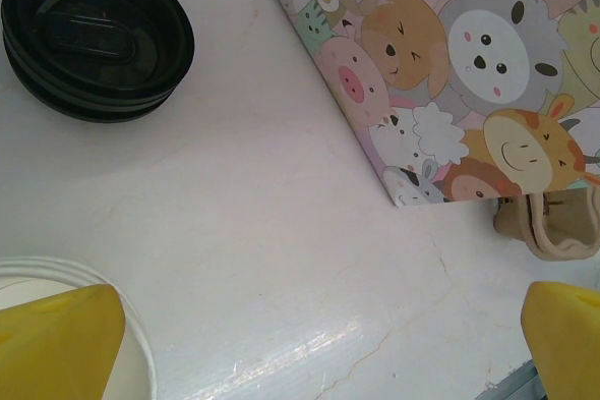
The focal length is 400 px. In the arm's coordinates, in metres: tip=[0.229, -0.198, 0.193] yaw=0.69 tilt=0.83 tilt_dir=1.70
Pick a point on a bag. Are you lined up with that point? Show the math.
Bag: at (477, 64)
Where the gripper would land if lowered vertically: (178, 270)
Error right in the picture ~ 0.114 m
Error up in the picture ~ 0.102 m
Picture right, in the arm's axes = (cos(yaw), sin(yaw)) = (cos(0.69), sin(0.69)) = (0.771, 0.637)
Picture up, in the arm's axes = (-sin(yaw), cos(yaw)) = (-0.637, 0.771)
Move = error right * picture right + error up * picture up = 0.114 * (0.771, 0.637) + 0.102 * (-0.637, 0.771) = (0.023, 0.151) m
Goal = tip + move = (0.229, -0.198) + (0.023, 0.151) = (0.252, -0.047) m
Distance to move = sqrt(0.023**2 + 0.151**2) = 0.153 m
Lined up (within 0.02 m)? 0.153 >= 0.02, so no
